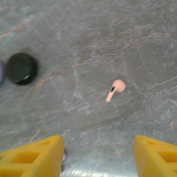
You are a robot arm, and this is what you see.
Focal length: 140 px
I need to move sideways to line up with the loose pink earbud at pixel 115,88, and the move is 0.021 meters to the right.
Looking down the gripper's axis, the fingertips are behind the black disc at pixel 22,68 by 0.128 meters.
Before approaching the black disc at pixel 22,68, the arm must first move 0.109 meters to the left and 0.007 meters up.
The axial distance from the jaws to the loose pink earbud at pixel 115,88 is 0.092 meters.
